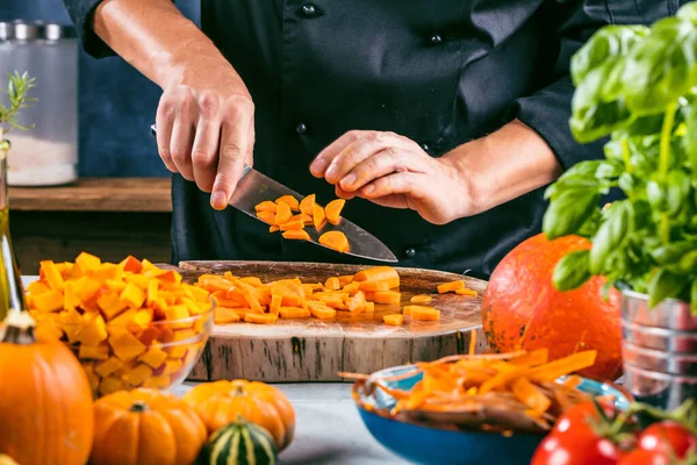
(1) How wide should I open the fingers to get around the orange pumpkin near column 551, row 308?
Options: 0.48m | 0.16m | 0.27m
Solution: 0.16m
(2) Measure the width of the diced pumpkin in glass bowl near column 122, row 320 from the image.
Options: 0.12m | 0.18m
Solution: 0.18m
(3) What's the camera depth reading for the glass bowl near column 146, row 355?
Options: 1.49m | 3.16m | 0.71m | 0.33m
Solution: 1.49m
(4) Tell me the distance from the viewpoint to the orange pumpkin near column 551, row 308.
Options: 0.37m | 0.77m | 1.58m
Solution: 1.58m
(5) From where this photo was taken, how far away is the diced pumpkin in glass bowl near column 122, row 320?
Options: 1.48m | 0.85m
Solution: 1.48m
